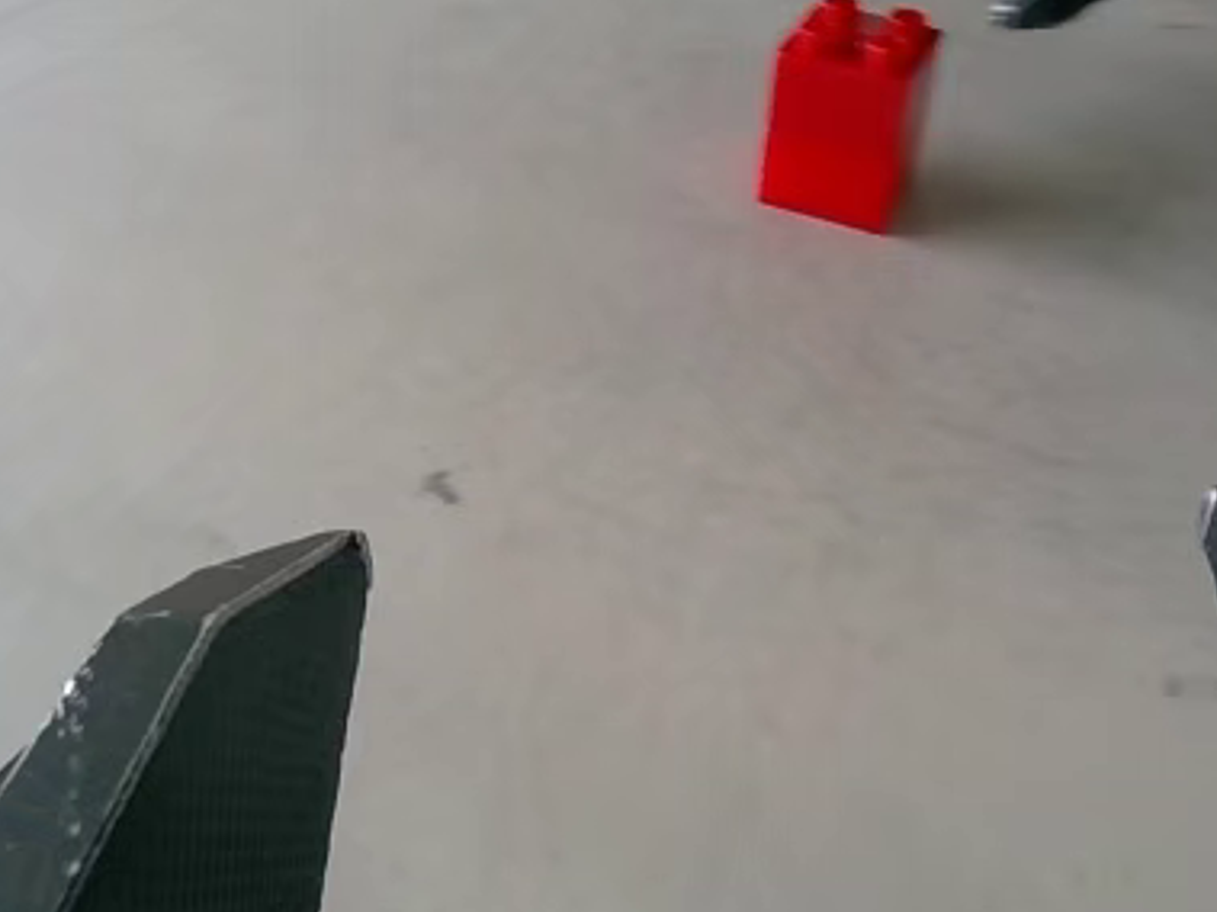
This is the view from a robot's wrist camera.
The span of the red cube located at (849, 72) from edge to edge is 3.2 cm.
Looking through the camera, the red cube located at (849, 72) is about 26.7 cm away.
